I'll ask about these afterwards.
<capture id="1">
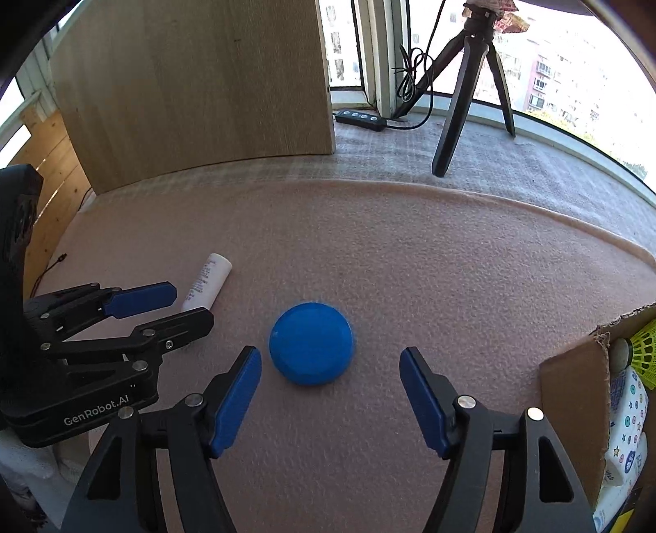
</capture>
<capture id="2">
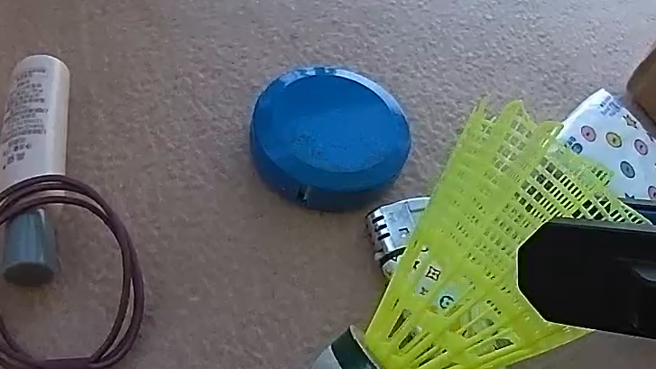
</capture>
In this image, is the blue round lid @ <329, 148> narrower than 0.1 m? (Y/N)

Y

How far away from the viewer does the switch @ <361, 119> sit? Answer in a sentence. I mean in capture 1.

Looking through the camera, the switch @ <361, 119> is about 0.271 m away.

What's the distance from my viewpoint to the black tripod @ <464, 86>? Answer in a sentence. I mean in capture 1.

The z-distance from the camera to the black tripod @ <464, 86> is 0.156 m.

